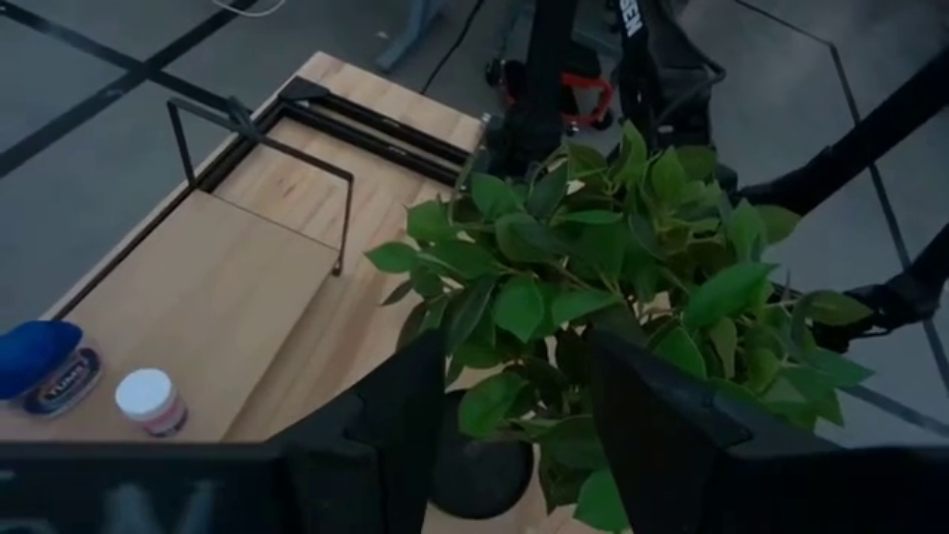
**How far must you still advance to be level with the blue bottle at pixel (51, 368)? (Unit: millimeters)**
Close to 231 millimeters.

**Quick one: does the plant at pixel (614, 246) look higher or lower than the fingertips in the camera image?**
The plant at pixel (614, 246) is higher in the camera image.

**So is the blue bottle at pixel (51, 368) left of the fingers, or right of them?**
It's left for the blue bottle at pixel (51, 368).

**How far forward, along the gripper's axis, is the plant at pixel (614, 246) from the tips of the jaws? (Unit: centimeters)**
It's 13 centimeters.

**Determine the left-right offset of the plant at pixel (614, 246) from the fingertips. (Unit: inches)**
2 inches right, more or less.

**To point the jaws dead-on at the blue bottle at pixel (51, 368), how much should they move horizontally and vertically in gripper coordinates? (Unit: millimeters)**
The gripper should go 350 millimeters left and 146 millimeters down.

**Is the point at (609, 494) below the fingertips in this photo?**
Yes.

